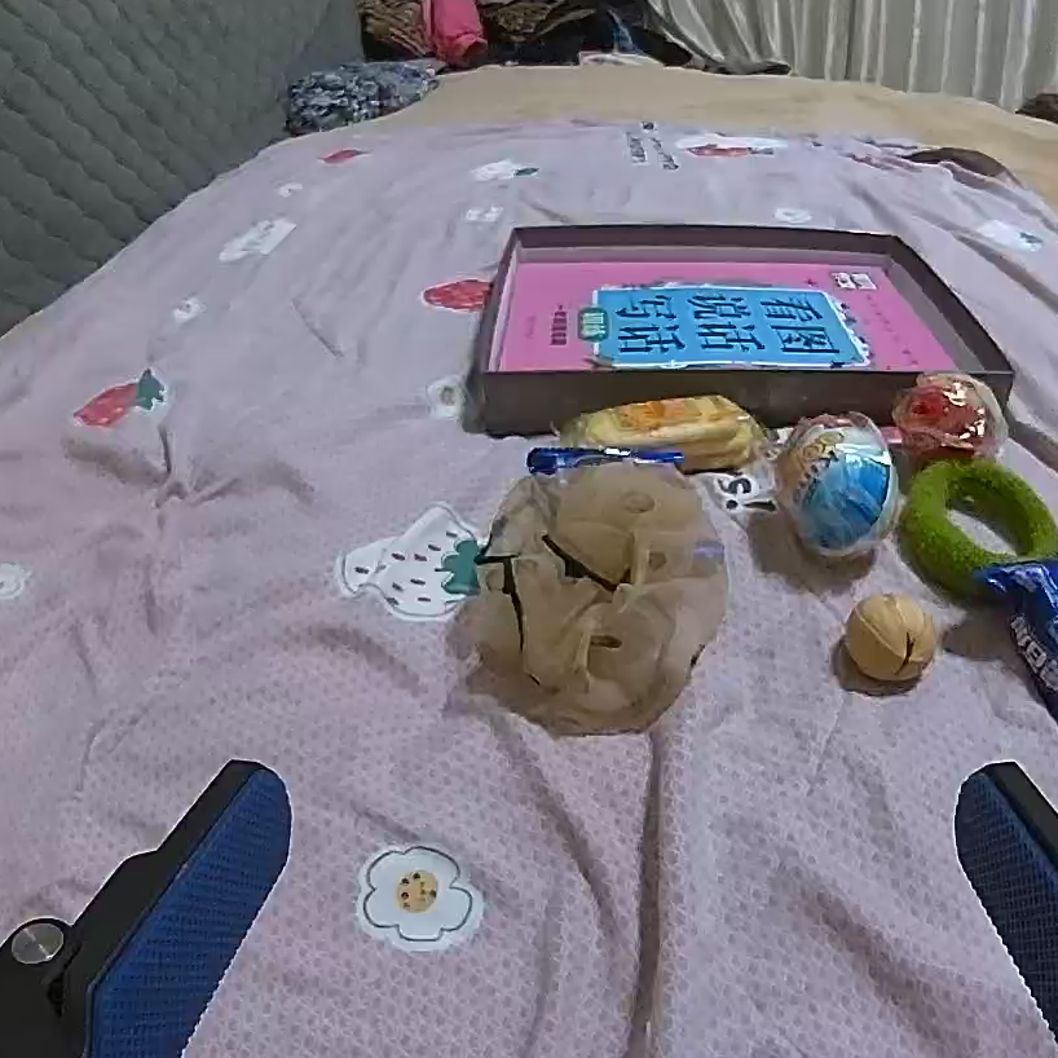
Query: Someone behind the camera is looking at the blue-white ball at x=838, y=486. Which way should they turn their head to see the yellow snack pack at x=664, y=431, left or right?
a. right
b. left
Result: b
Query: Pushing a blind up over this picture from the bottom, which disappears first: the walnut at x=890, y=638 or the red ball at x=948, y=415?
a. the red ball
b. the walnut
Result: b
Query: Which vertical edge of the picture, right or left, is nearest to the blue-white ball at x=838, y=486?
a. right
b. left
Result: a
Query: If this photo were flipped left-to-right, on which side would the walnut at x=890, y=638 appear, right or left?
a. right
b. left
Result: b
